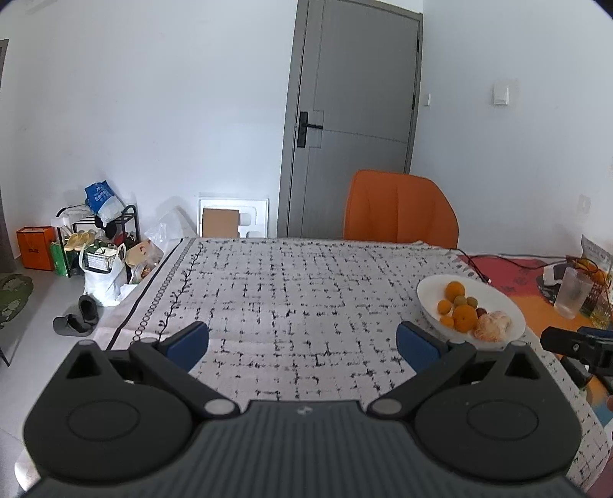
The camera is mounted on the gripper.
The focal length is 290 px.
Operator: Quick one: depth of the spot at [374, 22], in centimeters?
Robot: 139.9 cm
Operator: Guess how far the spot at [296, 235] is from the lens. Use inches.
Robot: 77.4 in
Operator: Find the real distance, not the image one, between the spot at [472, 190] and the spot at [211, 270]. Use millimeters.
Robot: 1288 mm
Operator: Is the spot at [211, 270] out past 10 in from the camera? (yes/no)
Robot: yes
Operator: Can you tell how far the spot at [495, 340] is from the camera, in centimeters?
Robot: 33.1 cm
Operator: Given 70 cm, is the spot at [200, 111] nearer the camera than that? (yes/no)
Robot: no
